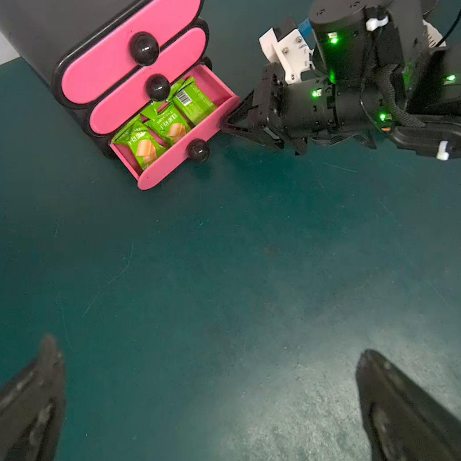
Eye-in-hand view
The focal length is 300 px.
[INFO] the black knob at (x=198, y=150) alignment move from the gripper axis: 0.02 m to the left; 0.04 m down
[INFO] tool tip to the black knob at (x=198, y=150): 0.32 m
